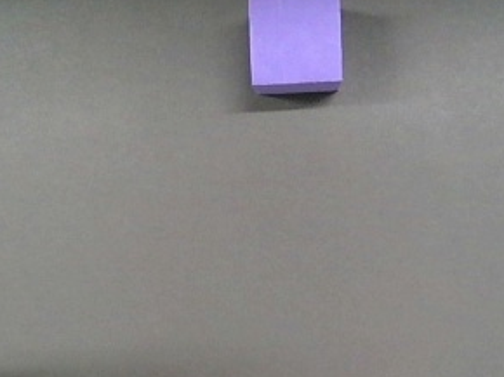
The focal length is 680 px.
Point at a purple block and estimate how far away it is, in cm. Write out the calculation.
Position in the image: (292, 25)
Edge pixels: (251, 42), (340, 40)
Size in pixels = sqrt((340 - 251)^2 + (42 - 40)^2) = 89 px
Physical size ≈ 5.9 cm
Depth = focal length * physical size / size in pixels = 680 * 5.9 / 89 = 45.1 cm
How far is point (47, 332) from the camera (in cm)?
55.1
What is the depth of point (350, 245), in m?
0.521
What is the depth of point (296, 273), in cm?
52.8
